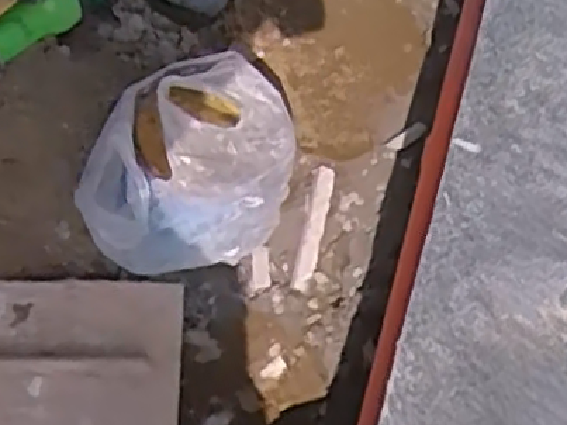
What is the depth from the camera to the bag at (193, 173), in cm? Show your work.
Edges: (188, 58), (187, 270)
Real size parallel to the image plane ~ 16.0 cm
Size in pixels = sqrt((188 - 187)**2 + (270 - 58)**2) = 212 px
Focal length ~ 880 px
Distance from the camera = focal length * real size / size in pixels = 880 * 16.0 / 212 = 66.4 cm
